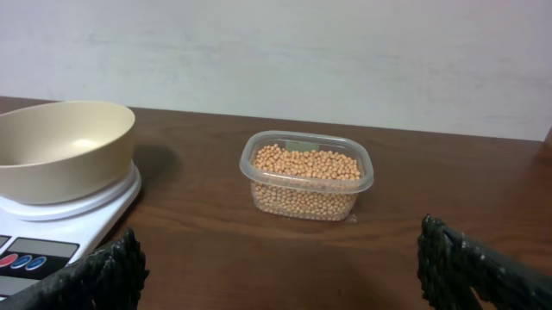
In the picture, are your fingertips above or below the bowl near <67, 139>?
below
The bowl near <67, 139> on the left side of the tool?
yes
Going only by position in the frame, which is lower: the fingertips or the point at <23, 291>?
the point at <23, 291>
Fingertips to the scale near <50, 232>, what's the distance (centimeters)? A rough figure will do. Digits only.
30
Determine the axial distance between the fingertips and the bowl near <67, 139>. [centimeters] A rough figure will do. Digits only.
28
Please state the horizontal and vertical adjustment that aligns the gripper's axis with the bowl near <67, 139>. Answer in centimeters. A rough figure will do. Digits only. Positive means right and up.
(-28, -7)
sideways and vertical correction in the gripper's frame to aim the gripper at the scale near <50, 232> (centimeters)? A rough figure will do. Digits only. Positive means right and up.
(-23, -12)
